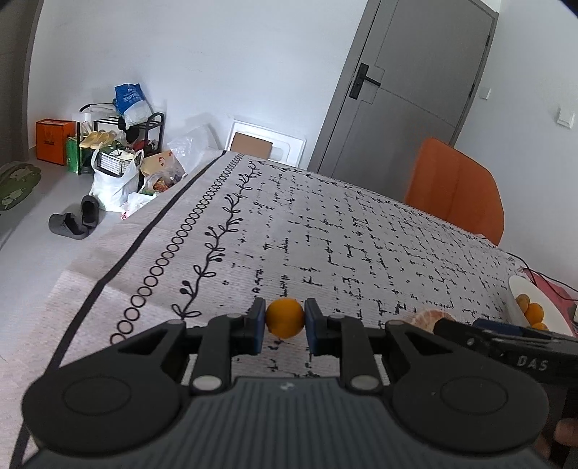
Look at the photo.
* **range offset pixel x=129, y=105 behind pixel x=482, y=263 (cm):** 87
* **pixel x=140, y=135 camera depth (cm):** 143
* **estimated 3D distance, pixel x=129, y=105 to pixel x=158, y=361 (cm):** 172
* **closer to viewer pixel x=158, y=361 vs pixel x=101, y=217:** pixel x=158, y=361
* **pixel x=475, y=307 depth estimate (cm):** 27
* **pixel x=514, y=235 depth (from camera) (cm):** 90
* **real distance pixel x=482, y=263 to pixel x=475, y=307 (cm):** 16
* **direct distance pixel x=140, y=135–pixel x=101, y=217 (cm):** 58
